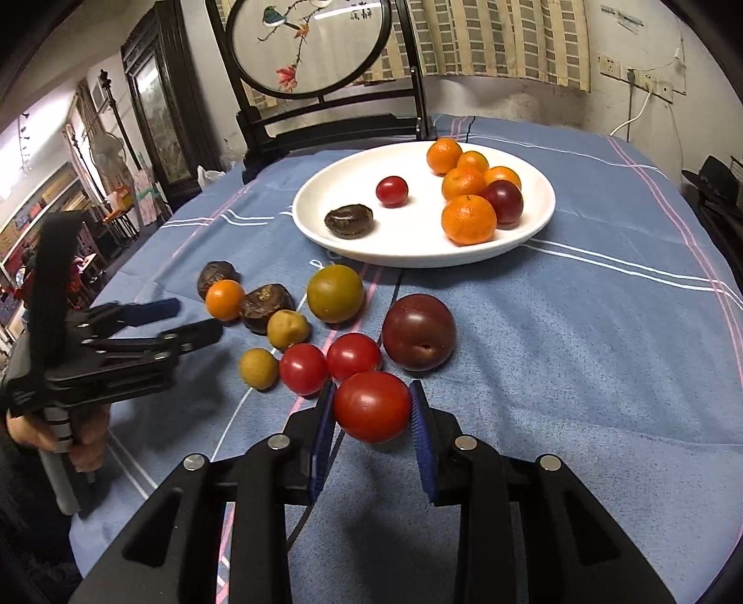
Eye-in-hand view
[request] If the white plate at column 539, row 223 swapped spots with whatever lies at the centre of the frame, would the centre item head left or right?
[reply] Right
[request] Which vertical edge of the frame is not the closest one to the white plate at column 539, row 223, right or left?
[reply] Left
